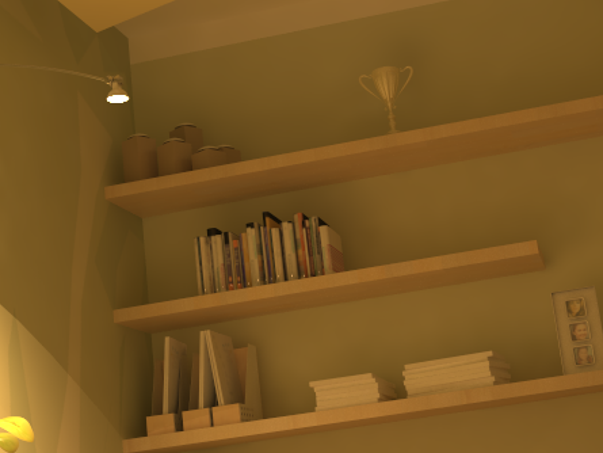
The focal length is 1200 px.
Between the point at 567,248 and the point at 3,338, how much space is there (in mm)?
1732

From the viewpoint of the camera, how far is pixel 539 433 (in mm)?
3667

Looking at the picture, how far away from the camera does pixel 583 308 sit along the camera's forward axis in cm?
355

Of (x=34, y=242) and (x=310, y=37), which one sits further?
(x=310, y=37)

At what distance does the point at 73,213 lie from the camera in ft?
11.9

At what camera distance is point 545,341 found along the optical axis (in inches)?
146

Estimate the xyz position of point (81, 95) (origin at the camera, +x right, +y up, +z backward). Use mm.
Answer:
(-690, 414, -3839)

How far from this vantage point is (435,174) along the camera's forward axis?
3919 mm

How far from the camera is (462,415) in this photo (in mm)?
3740

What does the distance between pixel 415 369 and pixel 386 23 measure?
1218mm

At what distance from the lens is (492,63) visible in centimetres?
394

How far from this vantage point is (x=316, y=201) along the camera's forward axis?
4.01 m

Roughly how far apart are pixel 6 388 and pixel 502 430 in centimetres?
151

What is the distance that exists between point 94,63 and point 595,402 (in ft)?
6.35

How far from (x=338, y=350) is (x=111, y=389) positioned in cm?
72

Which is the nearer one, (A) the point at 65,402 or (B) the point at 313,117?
(A) the point at 65,402

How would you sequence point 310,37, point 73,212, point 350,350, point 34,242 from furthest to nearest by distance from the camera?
point 310,37 > point 350,350 > point 73,212 > point 34,242

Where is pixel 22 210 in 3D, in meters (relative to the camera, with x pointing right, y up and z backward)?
(-0.75, 0.04, -3.32)

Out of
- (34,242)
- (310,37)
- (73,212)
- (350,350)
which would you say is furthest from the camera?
(310,37)

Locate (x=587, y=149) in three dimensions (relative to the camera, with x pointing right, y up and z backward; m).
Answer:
(0.92, 0.25, -3.80)

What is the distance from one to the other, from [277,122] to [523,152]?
85 centimetres

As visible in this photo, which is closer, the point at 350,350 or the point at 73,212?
the point at 73,212

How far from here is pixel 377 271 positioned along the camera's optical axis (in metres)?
3.60
